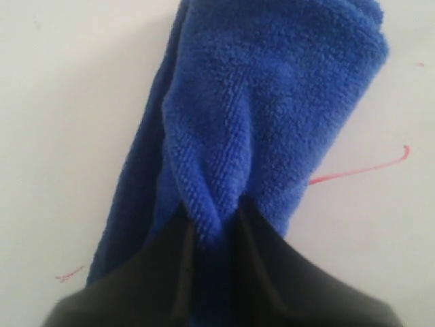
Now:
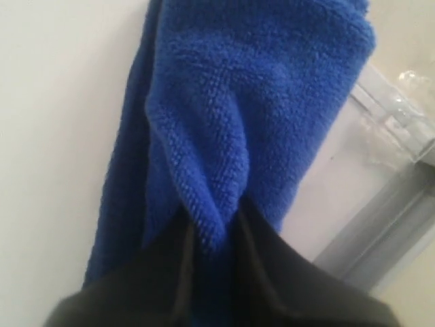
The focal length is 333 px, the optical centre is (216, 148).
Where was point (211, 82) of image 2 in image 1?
moved
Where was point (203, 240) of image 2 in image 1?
moved
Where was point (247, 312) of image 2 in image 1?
on the gripper
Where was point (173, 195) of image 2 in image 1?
moved
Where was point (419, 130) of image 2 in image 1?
out of view
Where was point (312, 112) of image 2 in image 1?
moved
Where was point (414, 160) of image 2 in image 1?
out of view
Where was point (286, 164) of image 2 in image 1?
moved
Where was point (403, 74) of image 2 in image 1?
out of view
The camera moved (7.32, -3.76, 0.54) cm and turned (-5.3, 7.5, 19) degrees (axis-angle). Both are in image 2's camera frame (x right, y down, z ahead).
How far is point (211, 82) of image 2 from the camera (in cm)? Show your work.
In image 1: it moved, so can't triangulate
Depth ≈ 10.9 cm
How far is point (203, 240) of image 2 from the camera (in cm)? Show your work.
In image 1: it moved, so can't triangulate
Depth ≈ 10.1 cm
